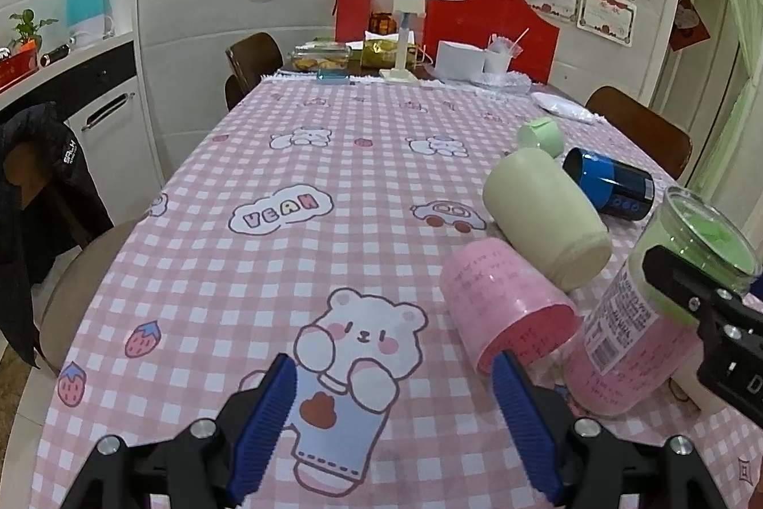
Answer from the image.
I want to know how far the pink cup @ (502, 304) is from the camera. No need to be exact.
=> 18 cm.
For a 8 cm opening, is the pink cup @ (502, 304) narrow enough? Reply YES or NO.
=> YES.
